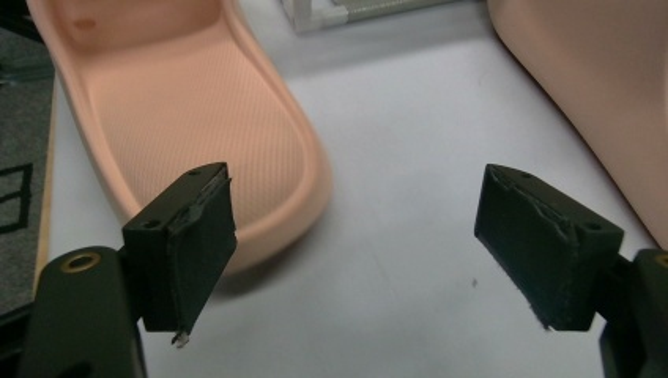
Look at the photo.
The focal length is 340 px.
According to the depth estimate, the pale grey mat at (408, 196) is sixteen centimetres from the camera.
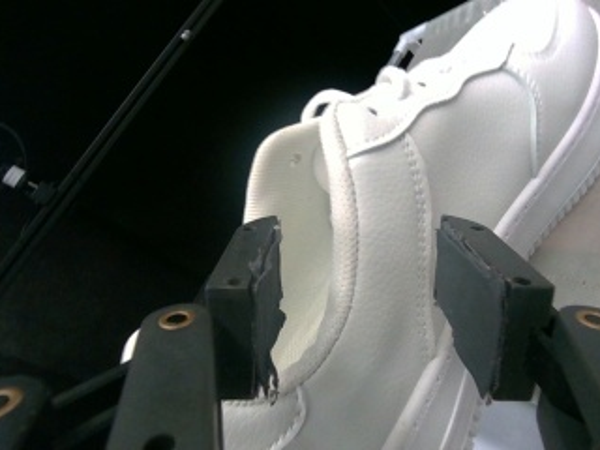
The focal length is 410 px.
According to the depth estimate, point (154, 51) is one hundred two centimetres from the camera.
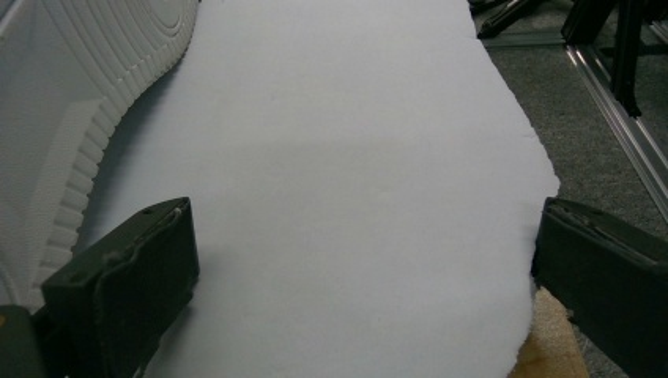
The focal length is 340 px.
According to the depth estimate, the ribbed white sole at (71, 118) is ten centimetres from the camera.
